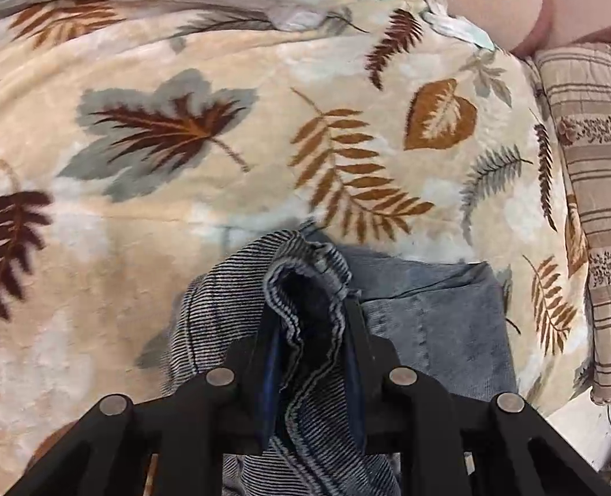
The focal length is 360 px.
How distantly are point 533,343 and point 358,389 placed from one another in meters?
0.421

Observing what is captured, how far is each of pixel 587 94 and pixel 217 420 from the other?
787 mm

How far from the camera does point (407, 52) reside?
41.4 cm

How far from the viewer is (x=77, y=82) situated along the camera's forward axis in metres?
0.228

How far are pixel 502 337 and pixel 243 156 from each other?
0.994 feet

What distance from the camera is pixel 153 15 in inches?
10.25

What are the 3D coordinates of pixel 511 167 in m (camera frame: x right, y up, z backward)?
(0.307, 0.114, -0.454)

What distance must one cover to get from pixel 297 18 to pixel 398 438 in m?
0.386

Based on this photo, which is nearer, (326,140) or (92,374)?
(92,374)

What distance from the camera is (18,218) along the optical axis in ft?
0.624

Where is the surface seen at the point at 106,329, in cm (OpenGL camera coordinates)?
(-13.2, -5.6, -20.5)

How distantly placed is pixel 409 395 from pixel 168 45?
0.327 metres

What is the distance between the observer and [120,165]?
0.772 feet

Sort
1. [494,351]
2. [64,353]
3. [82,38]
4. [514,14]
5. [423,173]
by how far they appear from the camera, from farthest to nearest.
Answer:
[514,14] → [423,173] → [494,351] → [82,38] → [64,353]

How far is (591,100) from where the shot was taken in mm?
483

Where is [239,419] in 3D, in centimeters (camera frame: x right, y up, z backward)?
(-1.5, -4.0, -7.5)

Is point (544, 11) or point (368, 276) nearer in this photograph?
point (368, 276)

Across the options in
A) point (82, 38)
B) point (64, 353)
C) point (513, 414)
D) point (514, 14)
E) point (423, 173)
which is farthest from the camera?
point (514, 14)

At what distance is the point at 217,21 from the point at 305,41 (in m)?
0.098

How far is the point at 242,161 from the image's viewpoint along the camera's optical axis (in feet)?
0.923

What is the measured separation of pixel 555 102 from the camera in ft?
1.747

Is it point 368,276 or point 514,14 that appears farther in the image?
point 514,14

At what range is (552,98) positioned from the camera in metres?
0.538
